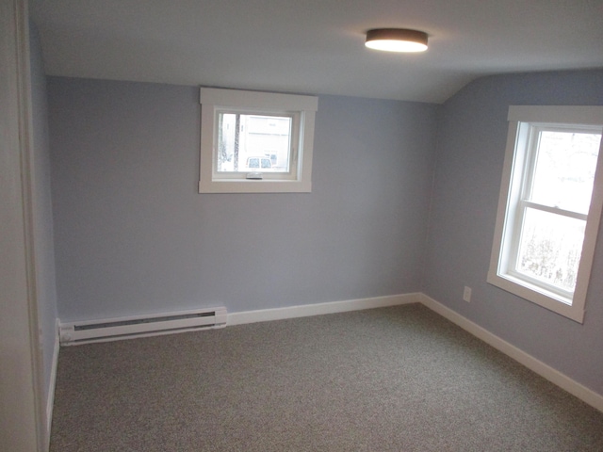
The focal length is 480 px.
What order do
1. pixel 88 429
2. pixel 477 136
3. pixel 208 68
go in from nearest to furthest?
pixel 88 429 < pixel 208 68 < pixel 477 136

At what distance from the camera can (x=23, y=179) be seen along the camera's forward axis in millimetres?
1136

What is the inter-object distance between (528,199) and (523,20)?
1.87 m

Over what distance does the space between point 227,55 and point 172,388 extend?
206cm

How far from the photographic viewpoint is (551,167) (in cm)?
336

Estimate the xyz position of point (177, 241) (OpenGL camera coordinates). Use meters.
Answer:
(-0.92, -0.12, -3.59)

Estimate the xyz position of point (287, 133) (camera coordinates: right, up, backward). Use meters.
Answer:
(-0.11, 0.75, -3.88)

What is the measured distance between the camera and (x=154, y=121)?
3.35 meters

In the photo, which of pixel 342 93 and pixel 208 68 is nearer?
pixel 208 68

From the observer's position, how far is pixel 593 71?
292 cm

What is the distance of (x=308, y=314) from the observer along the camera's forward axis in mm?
4109

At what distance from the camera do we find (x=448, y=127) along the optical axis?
412cm

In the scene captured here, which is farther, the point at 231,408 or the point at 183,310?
the point at 183,310

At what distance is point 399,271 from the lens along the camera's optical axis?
442 cm

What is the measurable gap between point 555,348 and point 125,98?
132 inches

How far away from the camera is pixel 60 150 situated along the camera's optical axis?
3168 millimetres

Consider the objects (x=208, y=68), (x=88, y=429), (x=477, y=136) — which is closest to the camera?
(x=88, y=429)

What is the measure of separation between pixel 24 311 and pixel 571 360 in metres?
3.19

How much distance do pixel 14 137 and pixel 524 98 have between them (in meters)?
3.26

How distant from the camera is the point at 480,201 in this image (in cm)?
380

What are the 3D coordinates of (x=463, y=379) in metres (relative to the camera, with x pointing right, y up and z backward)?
(1.08, -1.03, -3.22)

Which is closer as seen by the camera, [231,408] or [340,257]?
[231,408]

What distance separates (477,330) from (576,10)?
2698 millimetres
